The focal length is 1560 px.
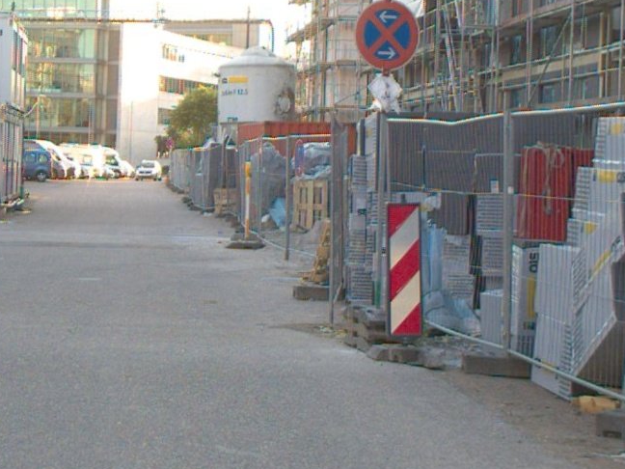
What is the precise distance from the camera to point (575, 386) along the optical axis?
11.3 metres

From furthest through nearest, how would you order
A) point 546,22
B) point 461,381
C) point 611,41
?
point 546,22 > point 611,41 > point 461,381

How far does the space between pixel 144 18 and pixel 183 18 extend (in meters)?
1.43

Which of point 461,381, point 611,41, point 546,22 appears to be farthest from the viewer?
point 546,22

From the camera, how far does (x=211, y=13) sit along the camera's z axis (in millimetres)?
56676

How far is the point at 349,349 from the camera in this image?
13.6 m

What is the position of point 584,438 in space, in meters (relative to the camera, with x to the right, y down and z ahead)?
(1.57, 1.13, 9.41)

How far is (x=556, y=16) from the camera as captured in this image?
34.4 m

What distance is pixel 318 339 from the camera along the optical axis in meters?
14.4

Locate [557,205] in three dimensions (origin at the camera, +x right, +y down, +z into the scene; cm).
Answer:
(241, -29, 1581)

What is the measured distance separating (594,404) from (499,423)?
1068mm

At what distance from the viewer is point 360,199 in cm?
1774

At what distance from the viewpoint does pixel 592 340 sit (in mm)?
10813

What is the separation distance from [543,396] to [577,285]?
0.89 metres

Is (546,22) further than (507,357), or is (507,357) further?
(546,22)

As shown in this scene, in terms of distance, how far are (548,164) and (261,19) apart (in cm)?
4178

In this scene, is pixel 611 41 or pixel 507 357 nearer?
pixel 507 357

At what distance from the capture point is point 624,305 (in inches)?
403

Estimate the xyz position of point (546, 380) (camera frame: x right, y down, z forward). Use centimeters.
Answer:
(173, 104, 1199)

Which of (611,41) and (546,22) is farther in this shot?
(546,22)

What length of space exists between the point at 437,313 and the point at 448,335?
252 millimetres

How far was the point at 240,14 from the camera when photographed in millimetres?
56918

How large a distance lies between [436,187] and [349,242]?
1.61 metres
